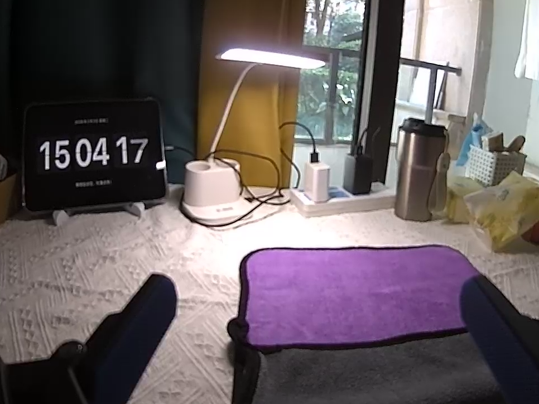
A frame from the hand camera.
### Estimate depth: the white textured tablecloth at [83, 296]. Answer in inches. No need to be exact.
11in

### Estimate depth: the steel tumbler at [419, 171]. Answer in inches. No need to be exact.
21in

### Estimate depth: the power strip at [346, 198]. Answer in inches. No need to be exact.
23in

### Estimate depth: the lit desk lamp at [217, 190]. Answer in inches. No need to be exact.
21in

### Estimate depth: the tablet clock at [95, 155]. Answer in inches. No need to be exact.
18in

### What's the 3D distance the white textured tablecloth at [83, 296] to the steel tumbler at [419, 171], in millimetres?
500mm

